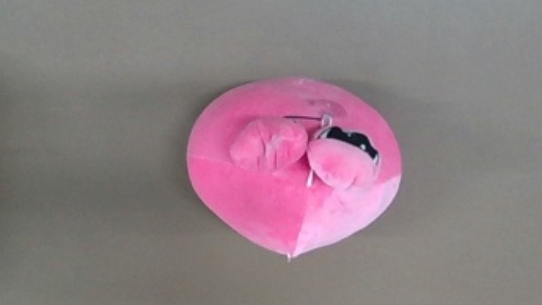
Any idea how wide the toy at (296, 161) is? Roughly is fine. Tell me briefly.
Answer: I'd put it at 7 in.
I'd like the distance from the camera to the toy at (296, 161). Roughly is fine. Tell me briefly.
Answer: Roughly 18 in.
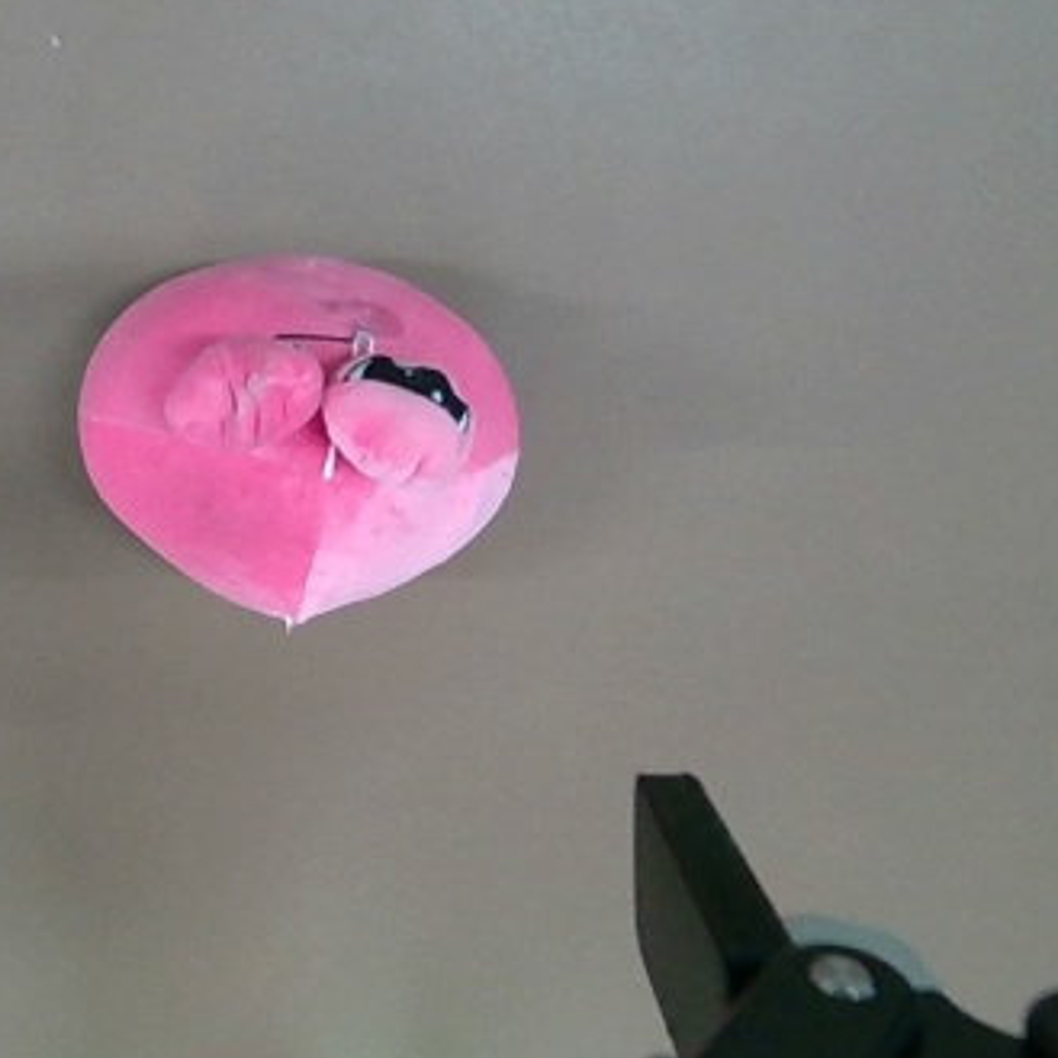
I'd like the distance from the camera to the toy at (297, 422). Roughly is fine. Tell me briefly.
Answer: Roughly 18 in.
